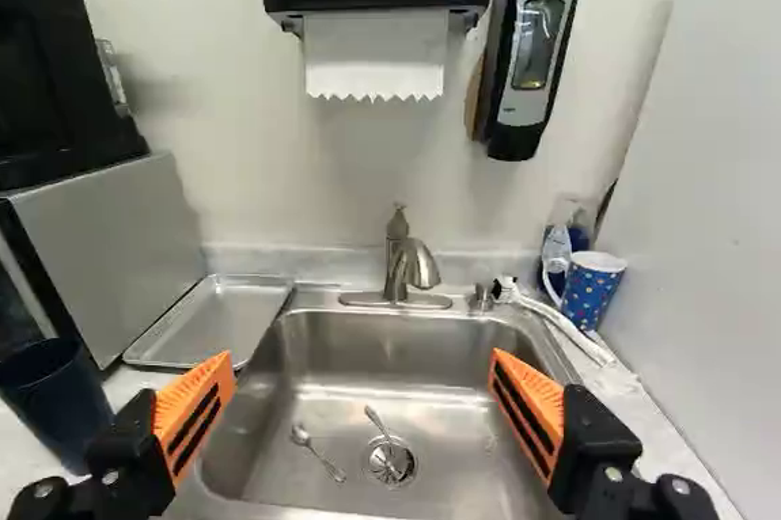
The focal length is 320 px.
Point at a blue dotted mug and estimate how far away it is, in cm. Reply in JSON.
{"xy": [595, 272], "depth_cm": 58.4}
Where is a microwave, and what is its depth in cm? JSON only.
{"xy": [84, 257], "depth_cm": 48.2}
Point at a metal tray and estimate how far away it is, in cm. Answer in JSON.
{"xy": [227, 312], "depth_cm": 71.2}
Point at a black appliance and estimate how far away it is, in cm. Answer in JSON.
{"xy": [15, 107], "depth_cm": 45.4}
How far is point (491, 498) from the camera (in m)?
0.571
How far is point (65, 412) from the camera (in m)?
0.363
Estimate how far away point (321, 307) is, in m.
0.741
